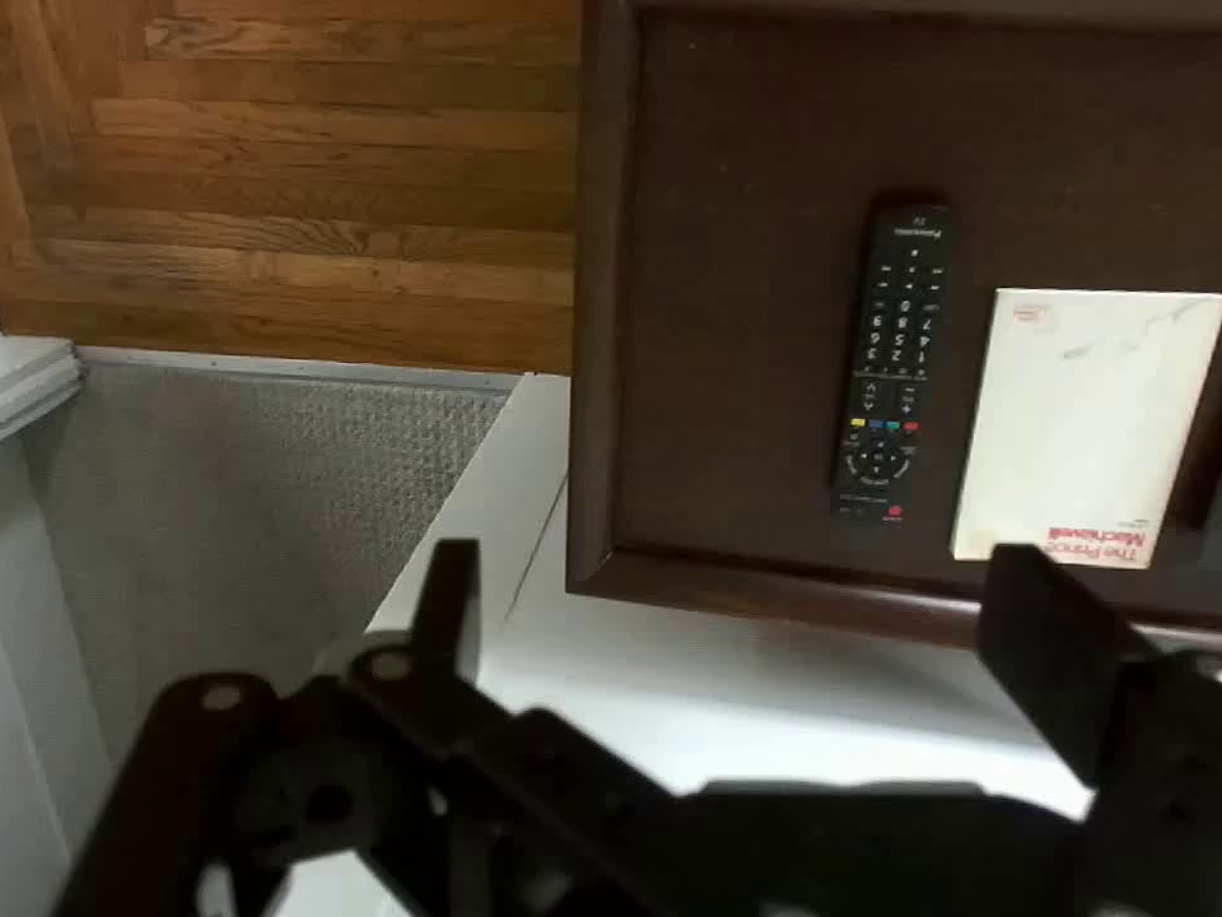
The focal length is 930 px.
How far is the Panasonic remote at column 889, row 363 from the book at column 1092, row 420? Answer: roughly 13.3 cm
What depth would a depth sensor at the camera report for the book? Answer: roughly 58.0 cm
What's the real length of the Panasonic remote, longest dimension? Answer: roughly 20.8 cm
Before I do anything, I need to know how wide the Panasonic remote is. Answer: roughly 4.8 cm
